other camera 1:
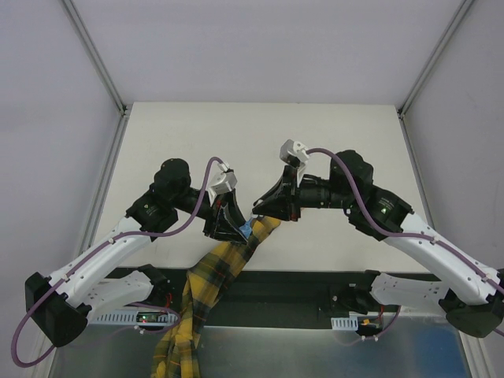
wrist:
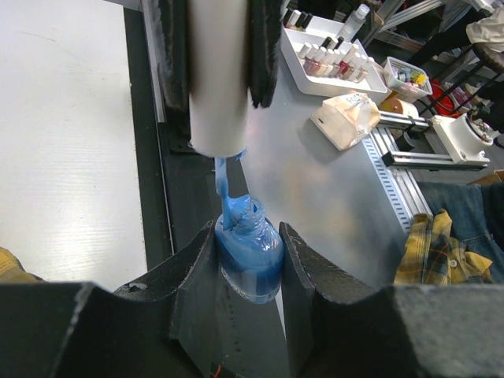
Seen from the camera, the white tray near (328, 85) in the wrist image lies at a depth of 28 inches.
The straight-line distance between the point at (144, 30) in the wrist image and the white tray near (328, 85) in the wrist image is 16 inches.
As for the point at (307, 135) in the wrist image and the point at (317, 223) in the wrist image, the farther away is the point at (307, 135) in the wrist image.
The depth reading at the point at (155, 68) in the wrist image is 22 inches.
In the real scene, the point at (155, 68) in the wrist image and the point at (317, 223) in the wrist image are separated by 16 inches, point to point.
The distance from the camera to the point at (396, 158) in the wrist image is 27 inches.
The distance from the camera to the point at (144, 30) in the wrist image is 23 inches.
